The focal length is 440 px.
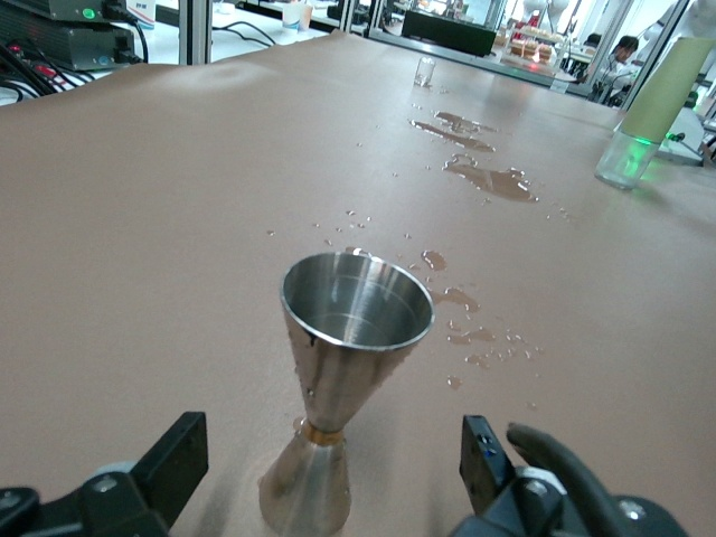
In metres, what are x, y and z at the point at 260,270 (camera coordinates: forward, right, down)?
(0.331, -0.077, -0.003)

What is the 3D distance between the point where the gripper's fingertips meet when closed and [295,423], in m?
0.071

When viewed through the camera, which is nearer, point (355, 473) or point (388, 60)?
point (355, 473)

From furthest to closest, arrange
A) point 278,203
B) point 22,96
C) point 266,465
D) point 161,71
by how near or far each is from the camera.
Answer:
point 161,71, point 22,96, point 278,203, point 266,465

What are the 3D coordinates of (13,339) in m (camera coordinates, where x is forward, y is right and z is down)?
(0.232, -0.187, 0.036)

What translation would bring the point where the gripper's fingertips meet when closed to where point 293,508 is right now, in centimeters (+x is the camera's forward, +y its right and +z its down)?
(2.0, -1.9, 3.8)

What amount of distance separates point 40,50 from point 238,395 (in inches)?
27.48

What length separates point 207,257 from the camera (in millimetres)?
330

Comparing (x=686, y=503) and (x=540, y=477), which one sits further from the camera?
(x=686, y=503)

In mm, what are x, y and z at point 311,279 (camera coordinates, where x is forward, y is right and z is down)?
(146, -17, 2)

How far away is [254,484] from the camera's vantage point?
19.9 cm

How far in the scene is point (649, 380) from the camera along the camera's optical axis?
1.068ft

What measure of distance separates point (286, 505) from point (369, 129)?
0.625m

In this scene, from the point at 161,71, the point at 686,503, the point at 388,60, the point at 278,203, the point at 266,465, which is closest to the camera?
the point at 266,465

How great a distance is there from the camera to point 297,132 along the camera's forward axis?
0.613 meters

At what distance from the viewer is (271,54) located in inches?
41.47

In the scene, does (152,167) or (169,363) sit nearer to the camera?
(169,363)

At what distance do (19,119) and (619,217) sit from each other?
758 mm

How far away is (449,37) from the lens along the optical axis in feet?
7.466

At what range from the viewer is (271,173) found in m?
0.479

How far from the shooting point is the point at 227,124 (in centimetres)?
57.5

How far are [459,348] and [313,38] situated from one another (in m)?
1.439

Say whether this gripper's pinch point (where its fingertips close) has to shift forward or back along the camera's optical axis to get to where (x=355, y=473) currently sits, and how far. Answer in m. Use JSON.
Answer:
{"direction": "forward", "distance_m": 0.049}

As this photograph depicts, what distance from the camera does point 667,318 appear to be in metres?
0.412

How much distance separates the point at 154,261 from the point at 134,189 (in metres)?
0.114

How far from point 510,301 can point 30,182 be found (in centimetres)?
41.8

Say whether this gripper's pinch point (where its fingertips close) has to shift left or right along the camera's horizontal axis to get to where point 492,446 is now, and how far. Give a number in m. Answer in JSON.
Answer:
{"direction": "right", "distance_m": 0.049}
